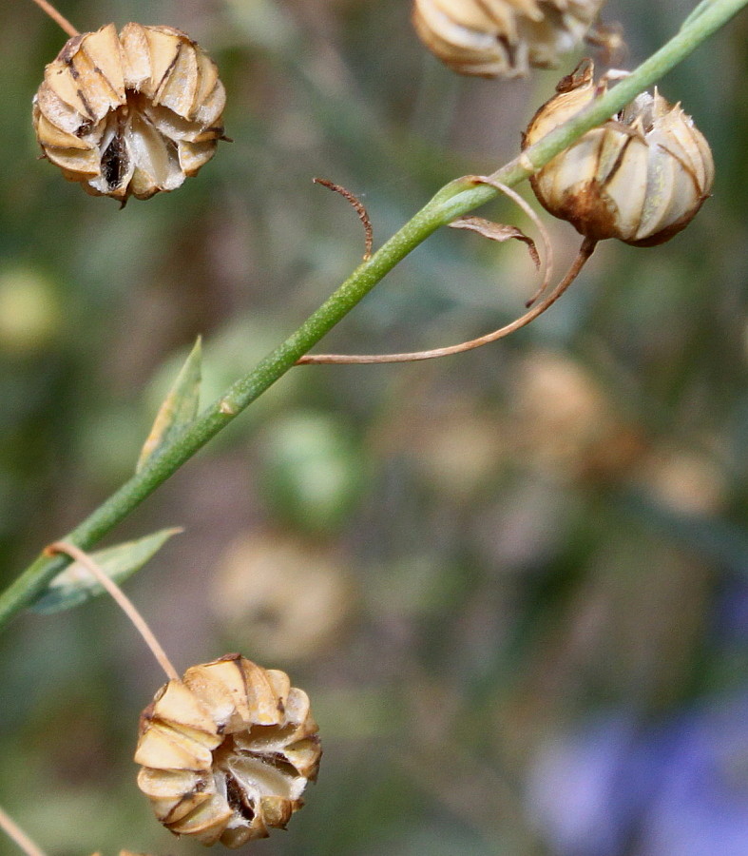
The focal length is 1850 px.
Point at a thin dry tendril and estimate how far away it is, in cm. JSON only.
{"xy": [488, 336], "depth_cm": 6.7}
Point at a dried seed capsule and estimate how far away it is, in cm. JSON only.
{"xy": [623, 166], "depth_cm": 6.3}
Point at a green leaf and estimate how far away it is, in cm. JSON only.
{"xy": [111, 566], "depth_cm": 7.8}
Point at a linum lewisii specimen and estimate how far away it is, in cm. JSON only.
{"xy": [130, 109], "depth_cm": 6.9}
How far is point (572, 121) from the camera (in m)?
0.062
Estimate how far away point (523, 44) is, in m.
0.067
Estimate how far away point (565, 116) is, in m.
0.063
